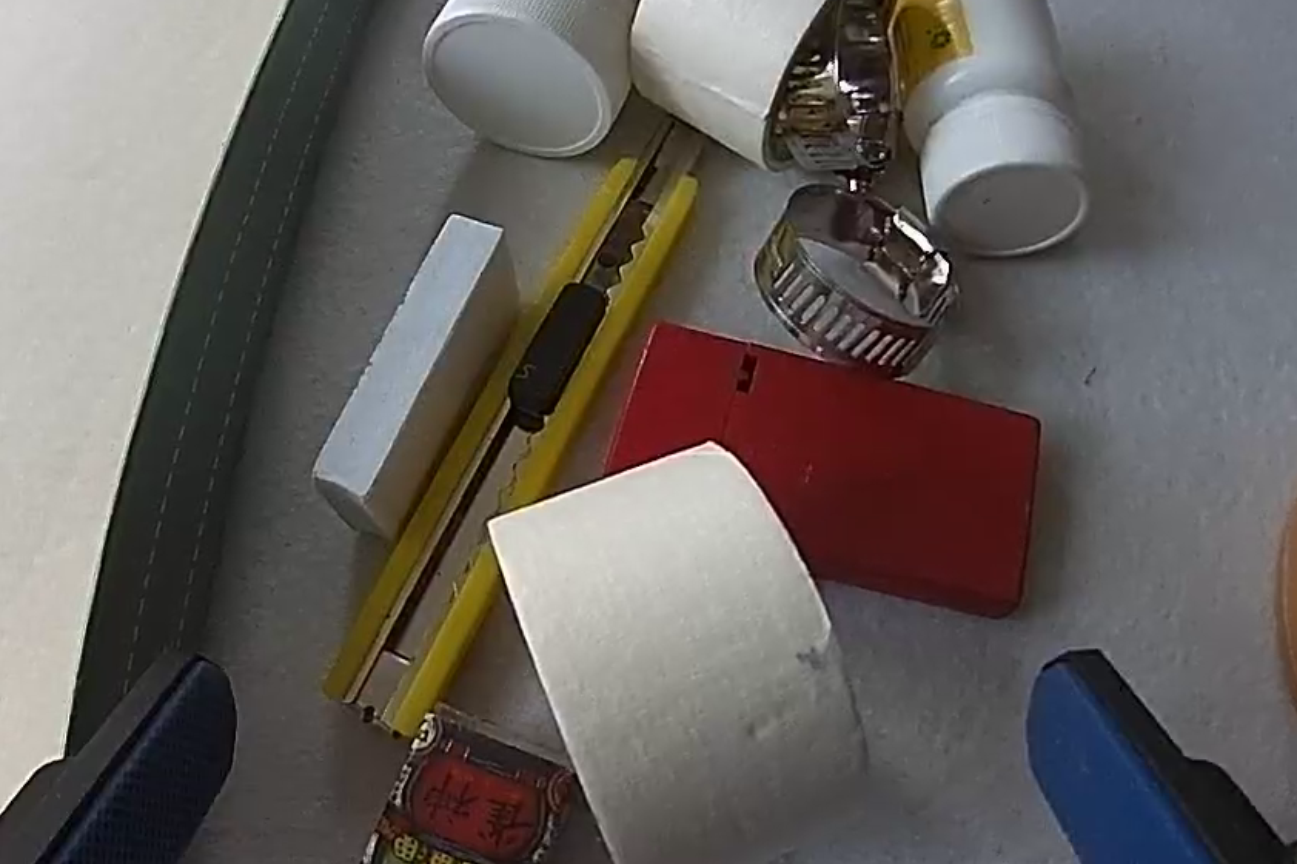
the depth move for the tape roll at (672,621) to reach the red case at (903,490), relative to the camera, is farther
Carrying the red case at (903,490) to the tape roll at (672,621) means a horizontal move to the left in the frame.
